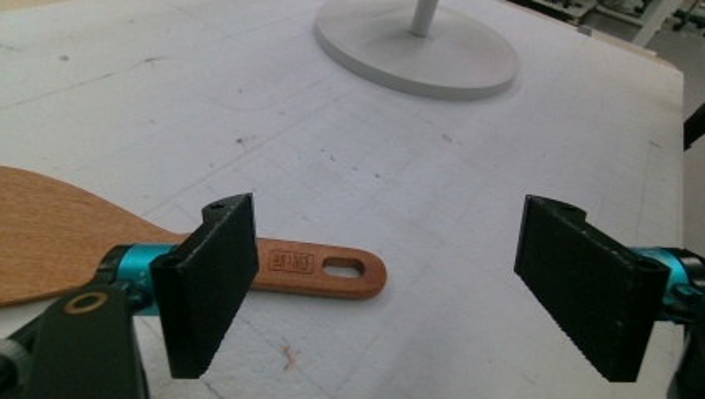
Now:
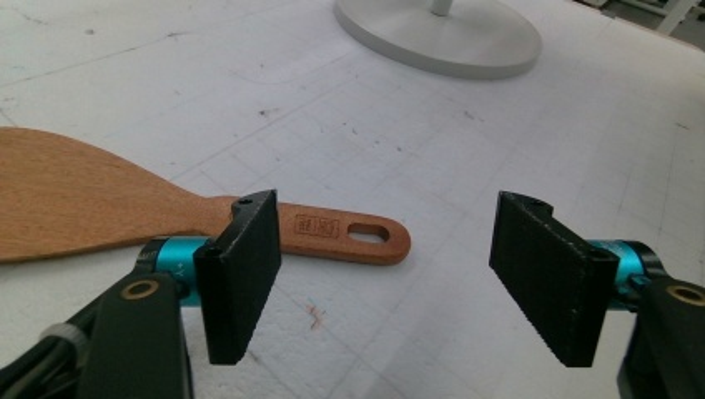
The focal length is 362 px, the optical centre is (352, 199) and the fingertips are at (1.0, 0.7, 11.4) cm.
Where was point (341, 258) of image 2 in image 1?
[315, 294]
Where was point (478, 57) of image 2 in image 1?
[456, 78]
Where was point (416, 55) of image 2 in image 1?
[394, 77]
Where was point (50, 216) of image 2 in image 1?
[14, 260]
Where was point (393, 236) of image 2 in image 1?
[368, 270]
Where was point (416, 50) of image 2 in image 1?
[395, 72]
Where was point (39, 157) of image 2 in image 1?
[4, 195]
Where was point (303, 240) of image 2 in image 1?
[277, 276]
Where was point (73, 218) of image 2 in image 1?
[39, 261]
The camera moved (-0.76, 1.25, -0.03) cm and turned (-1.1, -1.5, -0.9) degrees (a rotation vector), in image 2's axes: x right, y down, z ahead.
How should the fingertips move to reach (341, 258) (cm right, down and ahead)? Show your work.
Same point in image 1: (315, 294)
Lens distortion: small
With the camera's turn undone = (315, 294) rotated by (1.1, 1.5, 0.9) degrees = (323, 286)
Parallax in y = 286 - 258 = 28 px
Pixels from centre = 286 - 199 = 87 px
Depth = (focal length × move down - pixels from centre × move ahead) / parallax = (362 × 1.25 - 87 × (-0.03)) / 28 = (452.5 - (-2.61)) / 28 = 455.11 / 28 = 16.3 cm
Right of the camera = (x - centre x) × depth / focal length = (341 - 352) × 16.3 / 362 = -0.5 cm
Down from the camera = (y - centre y) × depth / focal length = (258 - 199) × 16.3 / 362 = 2.7 cm
From the fingertips = (right, down, depth) - fingertips = (-0.5, 2.7, 16.3) - (1.0, 0.7, 11.4) = (-1.5, 2.0, 4.9) cm
If I closed now, would that point be between the fingertips? no
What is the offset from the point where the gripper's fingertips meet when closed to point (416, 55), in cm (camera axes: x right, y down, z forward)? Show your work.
Same point in image 1: (394, 77)
Lens distortion: small
With the camera's turn undone = (394, 77) rotated by (1.1, 1.5, 0.9) degrees = (406, 70)
Parallax in y = 70 - 55 = 15 px
Pixels from centre = 70 - 199 = -129 px
Depth = (focal length × move down - pixels from centre × move ahead) / parallax = (362 × 1.25 - (-129) × (-0.03)) / 15 = (452.5 - 3.87) / 15 = 448.63 / 15 = 29.9 cm
Right of the camera = (x - centre x) × depth / focal length = (416 - 352) × 29.9 / 362 = 5.3 cm
Down from the camera = (y - centre y) × depth / focal length = (55 - 199) × 29.9 / 362 = -11.9 cm
From the fingertips = (right, down, depth) - fingertips = (5.3, -11.9, 29.9) - (1.0, 0.7, 11.4) = (4.3, -12.6, 18.5) cm
If I closed now, would that point be between the fingertips? no
